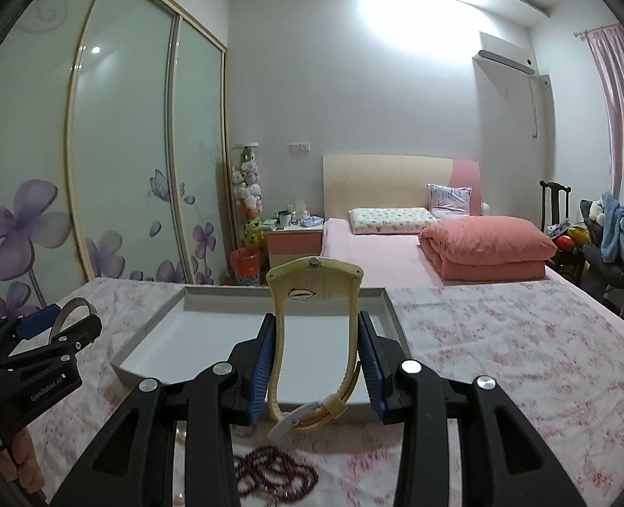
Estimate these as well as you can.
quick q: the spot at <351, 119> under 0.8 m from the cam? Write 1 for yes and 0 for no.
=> 0
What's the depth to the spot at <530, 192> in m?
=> 1.94
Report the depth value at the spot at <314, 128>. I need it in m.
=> 2.04
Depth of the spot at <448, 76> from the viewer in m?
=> 1.73
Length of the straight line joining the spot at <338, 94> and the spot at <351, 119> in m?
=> 0.27
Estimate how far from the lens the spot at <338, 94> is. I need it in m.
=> 1.92
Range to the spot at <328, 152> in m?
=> 2.10
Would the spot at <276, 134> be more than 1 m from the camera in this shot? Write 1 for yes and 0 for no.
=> 1
